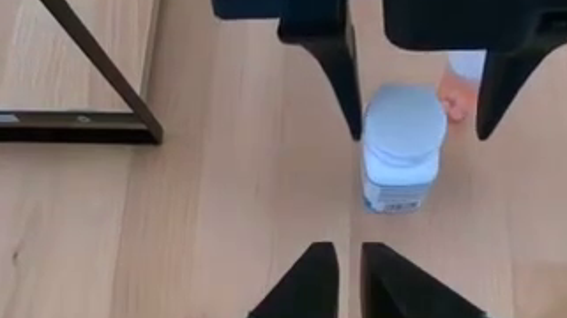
Which way should a virtual pan shift the view, left or right, so that the small orange bottle at (460, 82) drifts toward the edge?
Answer:
left
If only the gripper can be moved, which way, left or right, should it go in the camera image to line up with the small orange bottle at (460, 82)?
Answer:
right
If the white bottle at (405, 122) were pushed sideways toward the image's nearest edge, would it go right or left?
Answer:
right
